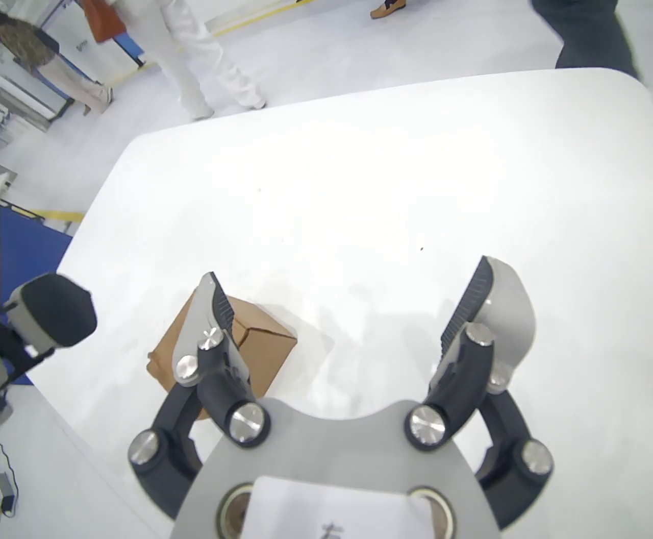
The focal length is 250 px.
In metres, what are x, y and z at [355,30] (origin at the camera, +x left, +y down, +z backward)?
(-0.163, -1.727, -1.817)

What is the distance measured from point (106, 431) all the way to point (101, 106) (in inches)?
184.97

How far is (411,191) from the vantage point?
11.17 inches

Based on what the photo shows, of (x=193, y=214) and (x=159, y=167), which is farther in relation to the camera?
(x=159, y=167)

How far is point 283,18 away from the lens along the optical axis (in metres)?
2.370

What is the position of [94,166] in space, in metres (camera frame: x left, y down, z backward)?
(2.486, -0.913, -2.330)

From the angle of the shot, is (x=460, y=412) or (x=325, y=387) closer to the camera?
(x=460, y=412)

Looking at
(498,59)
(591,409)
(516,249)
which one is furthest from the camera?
(498,59)

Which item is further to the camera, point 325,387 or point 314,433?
point 325,387

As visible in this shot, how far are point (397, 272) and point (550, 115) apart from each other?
24.7 cm

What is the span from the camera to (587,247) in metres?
0.205

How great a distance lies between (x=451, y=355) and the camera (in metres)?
0.077

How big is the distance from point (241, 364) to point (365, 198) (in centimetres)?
25.2

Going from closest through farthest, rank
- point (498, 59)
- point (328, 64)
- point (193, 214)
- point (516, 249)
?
point (516, 249) < point (193, 214) < point (498, 59) < point (328, 64)

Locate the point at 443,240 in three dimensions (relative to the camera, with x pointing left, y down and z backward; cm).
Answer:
(-11.2, -1.6, -25.1)

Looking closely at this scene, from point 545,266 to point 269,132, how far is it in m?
0.426

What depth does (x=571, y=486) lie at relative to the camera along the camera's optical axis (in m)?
0.151

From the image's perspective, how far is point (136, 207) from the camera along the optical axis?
483 millimetres

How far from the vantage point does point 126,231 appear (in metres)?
0.460

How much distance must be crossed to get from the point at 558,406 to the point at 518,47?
181.8 centimetres

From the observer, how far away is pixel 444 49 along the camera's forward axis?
1406 mm

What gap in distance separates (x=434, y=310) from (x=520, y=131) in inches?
8.83

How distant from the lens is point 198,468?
6.2 centimetres
